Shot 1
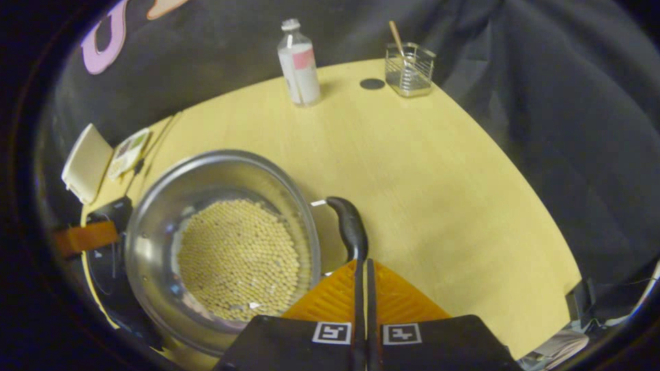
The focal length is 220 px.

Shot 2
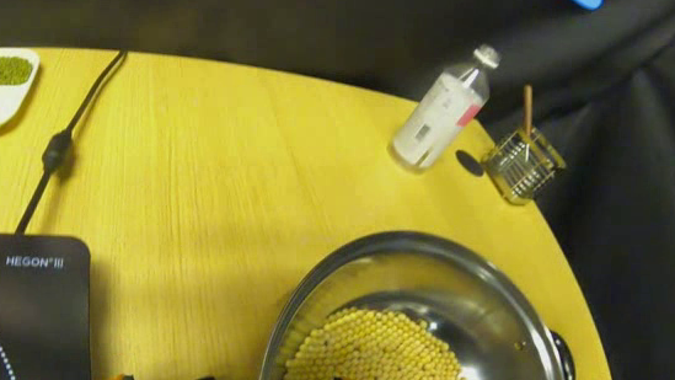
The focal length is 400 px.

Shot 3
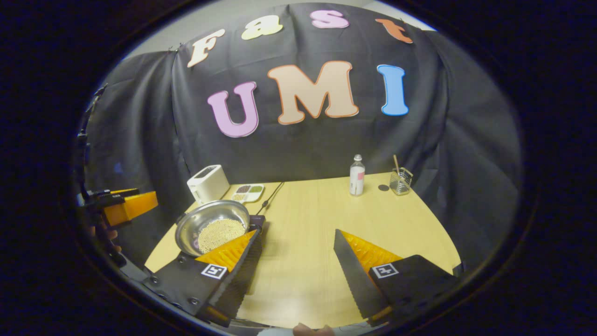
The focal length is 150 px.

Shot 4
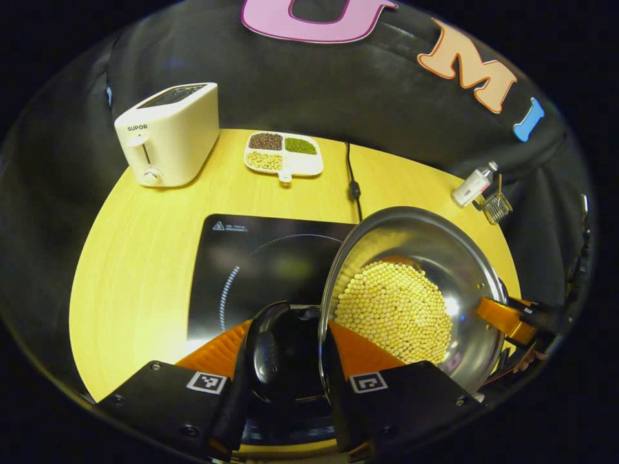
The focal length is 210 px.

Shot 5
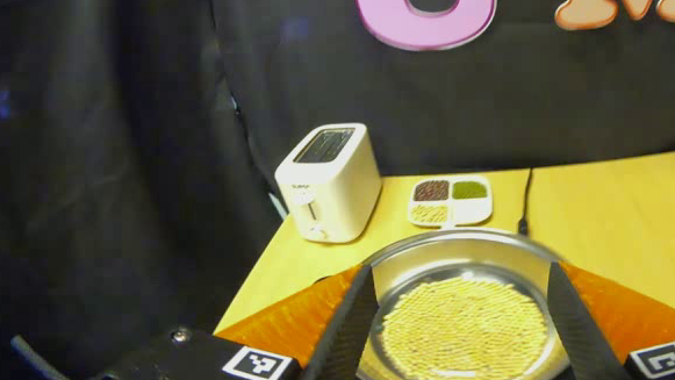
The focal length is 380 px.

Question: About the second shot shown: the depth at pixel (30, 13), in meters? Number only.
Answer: 0.296

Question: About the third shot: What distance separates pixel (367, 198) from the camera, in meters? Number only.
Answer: 0.595

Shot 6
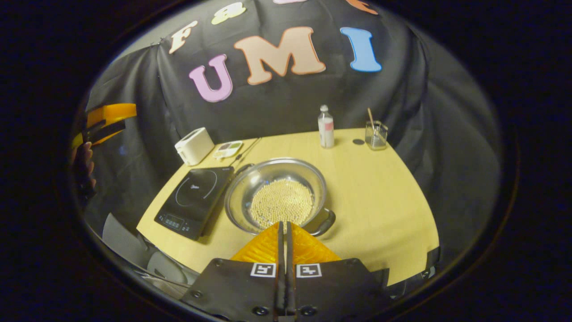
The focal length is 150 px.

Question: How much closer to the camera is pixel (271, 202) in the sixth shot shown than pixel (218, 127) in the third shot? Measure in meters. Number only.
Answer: 0.243

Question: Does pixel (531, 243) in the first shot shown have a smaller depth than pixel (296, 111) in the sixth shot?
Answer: yes

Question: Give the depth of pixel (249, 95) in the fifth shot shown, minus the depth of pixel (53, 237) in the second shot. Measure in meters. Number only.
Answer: 0.621

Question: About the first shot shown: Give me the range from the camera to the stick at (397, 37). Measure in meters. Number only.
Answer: 0.335

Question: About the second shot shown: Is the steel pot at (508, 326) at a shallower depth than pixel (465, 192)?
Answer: yes

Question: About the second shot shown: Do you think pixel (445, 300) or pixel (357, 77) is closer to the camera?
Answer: pixel (445, 300)

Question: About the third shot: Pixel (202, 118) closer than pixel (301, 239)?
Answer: no

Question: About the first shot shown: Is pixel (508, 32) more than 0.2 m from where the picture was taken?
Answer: yes

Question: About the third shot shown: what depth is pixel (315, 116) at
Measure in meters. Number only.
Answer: 0.613

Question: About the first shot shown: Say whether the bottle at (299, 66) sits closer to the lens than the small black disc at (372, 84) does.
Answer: yes

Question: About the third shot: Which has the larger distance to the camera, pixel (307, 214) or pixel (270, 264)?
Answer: pixel (307, 214)

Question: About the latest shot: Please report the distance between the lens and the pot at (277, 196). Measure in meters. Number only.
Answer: 0.401

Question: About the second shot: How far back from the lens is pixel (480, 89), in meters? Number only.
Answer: 0.387

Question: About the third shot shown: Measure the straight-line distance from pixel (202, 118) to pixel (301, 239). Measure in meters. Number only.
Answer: 0.767

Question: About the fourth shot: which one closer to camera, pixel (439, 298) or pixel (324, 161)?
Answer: pixel (439, 298)

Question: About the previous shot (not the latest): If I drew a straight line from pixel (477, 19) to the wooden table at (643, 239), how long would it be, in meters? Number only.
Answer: 0.503

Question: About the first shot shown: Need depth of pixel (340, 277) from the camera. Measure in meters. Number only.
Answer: 0.118

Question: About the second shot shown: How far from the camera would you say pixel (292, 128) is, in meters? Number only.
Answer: 0.414

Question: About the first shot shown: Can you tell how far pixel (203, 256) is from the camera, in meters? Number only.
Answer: 0.250

